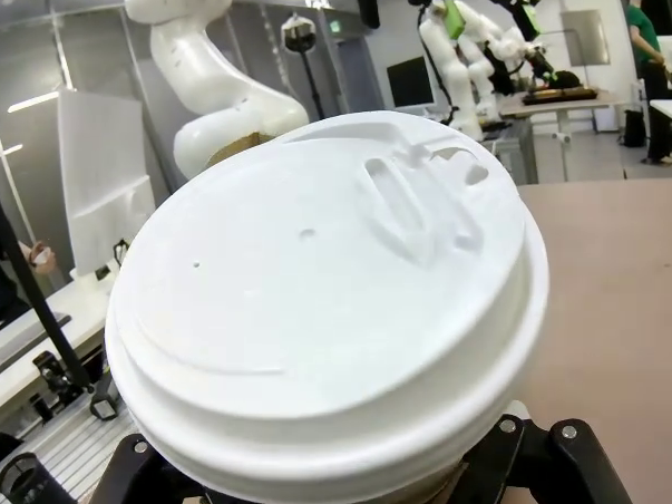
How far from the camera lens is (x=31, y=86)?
194.2cm

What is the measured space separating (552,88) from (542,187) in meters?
1.521

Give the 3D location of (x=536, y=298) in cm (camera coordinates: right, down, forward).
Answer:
(4.0, 0.9, 7.4)

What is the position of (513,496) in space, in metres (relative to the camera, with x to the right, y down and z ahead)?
(0.100, 0.136, 0.183)

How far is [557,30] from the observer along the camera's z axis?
14.548ft

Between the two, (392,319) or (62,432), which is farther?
(62,432)

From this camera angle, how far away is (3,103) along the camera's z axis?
5.886ft

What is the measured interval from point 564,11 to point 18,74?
19.986ft

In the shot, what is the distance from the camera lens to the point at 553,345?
0.949 ft

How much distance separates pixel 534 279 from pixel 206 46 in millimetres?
731

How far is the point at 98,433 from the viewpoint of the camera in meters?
0.557

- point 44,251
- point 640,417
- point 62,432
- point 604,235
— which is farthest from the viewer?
point 44,251

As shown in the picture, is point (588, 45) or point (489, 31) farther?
point (588, 45)

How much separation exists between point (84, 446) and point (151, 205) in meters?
0.762

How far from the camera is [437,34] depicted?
1.702 m

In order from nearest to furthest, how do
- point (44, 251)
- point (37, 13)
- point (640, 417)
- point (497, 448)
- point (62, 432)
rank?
point (497, 448)
point (640, 417)
point (62, 432)
point (44, 251)
point (37, 13)

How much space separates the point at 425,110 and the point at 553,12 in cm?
373.2

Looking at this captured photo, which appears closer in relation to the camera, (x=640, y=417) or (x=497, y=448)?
(x=497, y=448)

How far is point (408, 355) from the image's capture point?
0.061m

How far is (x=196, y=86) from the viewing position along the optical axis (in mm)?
633

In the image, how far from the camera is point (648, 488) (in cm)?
14.7

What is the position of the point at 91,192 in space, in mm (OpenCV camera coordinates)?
(-511, -129, 741)

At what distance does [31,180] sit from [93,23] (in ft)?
4.067
